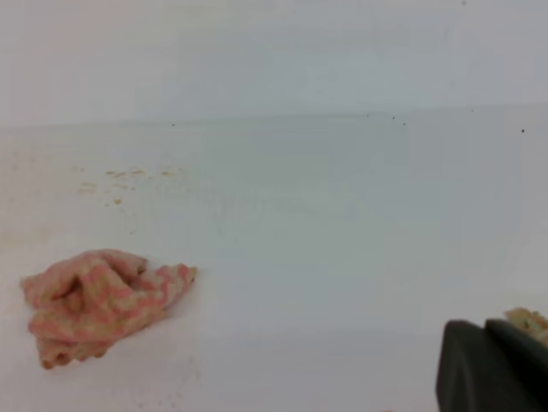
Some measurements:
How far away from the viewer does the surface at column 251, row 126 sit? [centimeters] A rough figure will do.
59 cm

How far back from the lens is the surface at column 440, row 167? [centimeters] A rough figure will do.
51 cm

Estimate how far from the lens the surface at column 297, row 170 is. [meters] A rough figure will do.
0.51 m

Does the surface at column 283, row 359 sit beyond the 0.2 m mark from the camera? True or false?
True

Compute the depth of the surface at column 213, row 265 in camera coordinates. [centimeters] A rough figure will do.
39 cm

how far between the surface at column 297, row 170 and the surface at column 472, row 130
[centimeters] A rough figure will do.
20 cm

